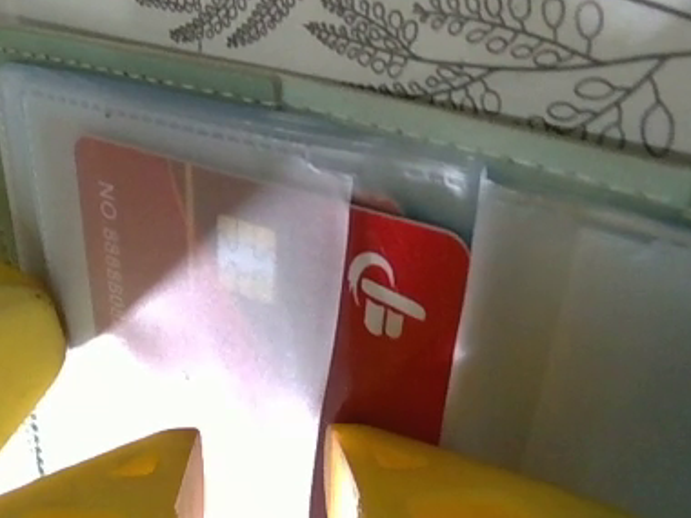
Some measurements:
The red plastic card at column 400, row 300 - up or down from the tool axis in the wrist image? Answer in a sentence.
Answer: To be aimed dead at the red plastic card at column 400, row 300, I should move in my camera view up.
Sideways distance, fingertips to the red plastic card at column 400, row 300? I need it in cm. Answer in a sentence.
Answer: The left-right offset of the red plastic card at column 400, row 300 with respect to the end effector is 1.5 centimeters to the right.
